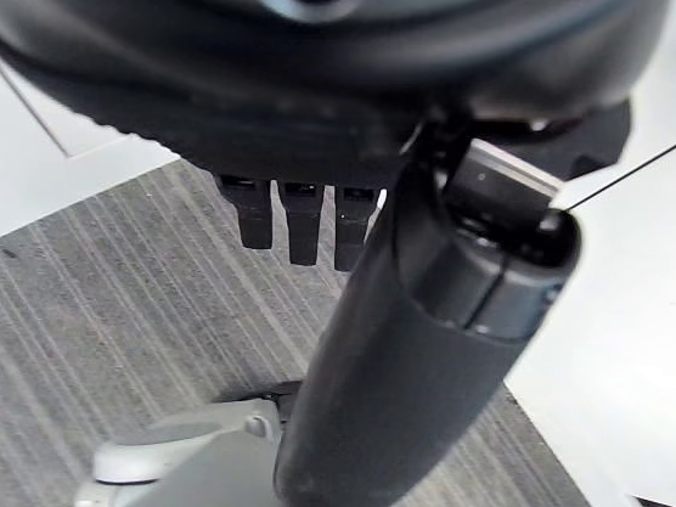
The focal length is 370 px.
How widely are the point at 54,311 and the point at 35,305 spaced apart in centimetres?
2.6

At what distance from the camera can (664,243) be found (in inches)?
12.30

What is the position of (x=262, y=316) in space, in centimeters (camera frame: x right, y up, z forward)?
(-12.8, -10.7, 62.4)

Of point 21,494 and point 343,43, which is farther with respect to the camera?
point 21,494

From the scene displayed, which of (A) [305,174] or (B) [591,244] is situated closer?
(A) [305,174]

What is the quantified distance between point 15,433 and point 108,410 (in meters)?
0.11

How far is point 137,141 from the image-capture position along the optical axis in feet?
1.97

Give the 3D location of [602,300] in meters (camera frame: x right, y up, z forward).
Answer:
(0.309, -0.055, 0.407)

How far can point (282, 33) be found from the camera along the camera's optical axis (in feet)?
0.15

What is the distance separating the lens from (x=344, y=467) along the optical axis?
0.242ft

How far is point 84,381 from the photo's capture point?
1.789ft

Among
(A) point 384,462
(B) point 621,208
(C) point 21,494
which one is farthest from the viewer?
(C) point 21,494

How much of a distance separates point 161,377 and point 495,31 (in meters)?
0.63

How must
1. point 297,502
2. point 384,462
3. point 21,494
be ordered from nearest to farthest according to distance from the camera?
1. point 384,462
2. point 297,502
3. point 21,494

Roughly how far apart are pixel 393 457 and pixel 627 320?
1.485 feet

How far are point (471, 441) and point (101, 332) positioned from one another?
2.022ft

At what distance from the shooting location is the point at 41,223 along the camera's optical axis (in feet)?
1.99

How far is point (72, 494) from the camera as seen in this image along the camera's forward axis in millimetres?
500

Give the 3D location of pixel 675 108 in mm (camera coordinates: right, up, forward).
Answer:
(246, 106, 255)

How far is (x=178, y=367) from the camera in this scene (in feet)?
1.90

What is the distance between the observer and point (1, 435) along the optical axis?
508mm

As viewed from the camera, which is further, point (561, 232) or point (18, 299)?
point (18, 299)

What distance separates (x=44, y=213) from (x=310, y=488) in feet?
2.28
